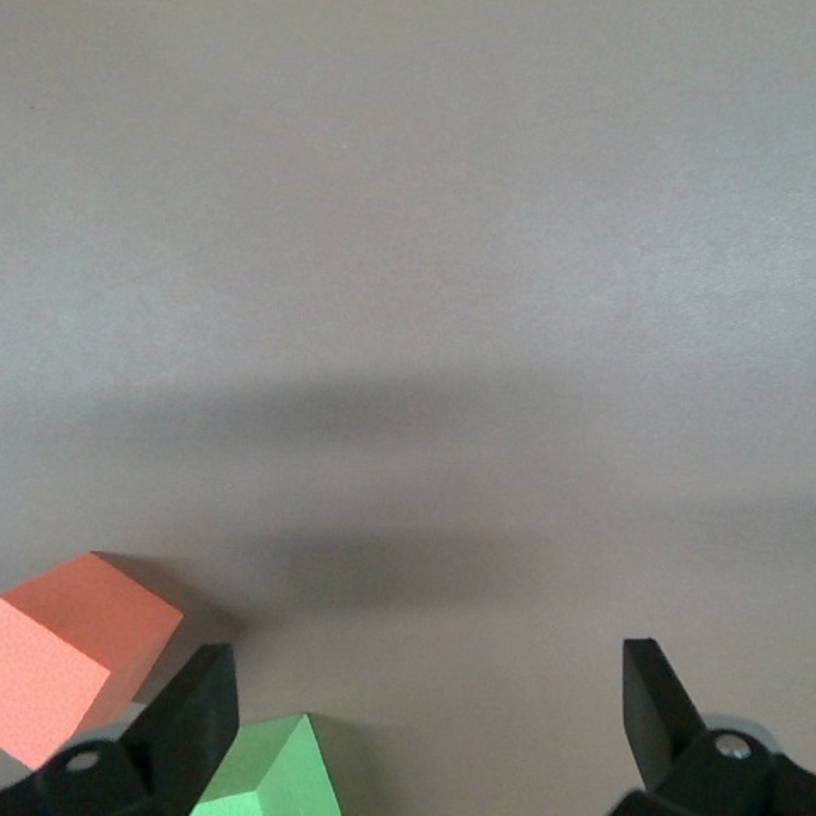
horizontal and vertical fingertip correction for the green block seen at (271, 774): 0.079 meters to the left, 0.117 meters down
forward fingertip travel left to the green block seen at (271, 774): 0.116 meters
